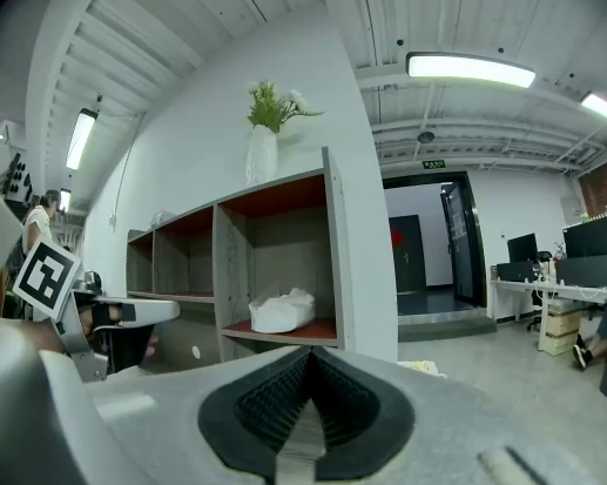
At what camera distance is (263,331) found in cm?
29.2

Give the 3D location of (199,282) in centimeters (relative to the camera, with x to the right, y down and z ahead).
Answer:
(-35.4, 12.7, 54.8)

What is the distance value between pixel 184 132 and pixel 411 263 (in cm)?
393.8

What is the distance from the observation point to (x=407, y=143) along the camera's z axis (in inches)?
86.32

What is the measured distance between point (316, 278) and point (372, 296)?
0.131 metres

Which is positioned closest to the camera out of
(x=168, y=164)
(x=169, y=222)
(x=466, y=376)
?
(x=169, y=222)

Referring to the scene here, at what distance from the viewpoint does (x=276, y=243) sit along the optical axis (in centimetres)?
44.9

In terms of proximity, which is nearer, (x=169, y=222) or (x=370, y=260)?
(x=370, y=260)

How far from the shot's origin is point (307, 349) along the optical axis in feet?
0.312

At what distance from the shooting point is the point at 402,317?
2.433 metres

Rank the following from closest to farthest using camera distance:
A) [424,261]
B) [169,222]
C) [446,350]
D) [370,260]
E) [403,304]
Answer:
[370,260]
[169,222]
[446,350]
[403,304]
[424,261]

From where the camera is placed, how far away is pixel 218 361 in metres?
0.474

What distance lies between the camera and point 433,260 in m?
3.093

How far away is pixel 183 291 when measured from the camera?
525 mm

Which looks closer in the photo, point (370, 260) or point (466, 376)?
point (370, 260)

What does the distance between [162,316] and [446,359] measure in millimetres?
2472

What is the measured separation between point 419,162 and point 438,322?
2569 millimetres

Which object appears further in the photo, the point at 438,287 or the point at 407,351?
the point at 438,287

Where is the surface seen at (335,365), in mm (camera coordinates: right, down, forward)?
(15, 62, 76)

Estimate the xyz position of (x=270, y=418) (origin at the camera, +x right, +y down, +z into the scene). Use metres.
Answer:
(-0.017, 0.081, 0.059)

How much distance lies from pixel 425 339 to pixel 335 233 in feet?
8.805

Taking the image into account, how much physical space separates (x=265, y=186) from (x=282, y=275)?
214 mm

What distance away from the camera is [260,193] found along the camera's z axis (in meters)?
0.341
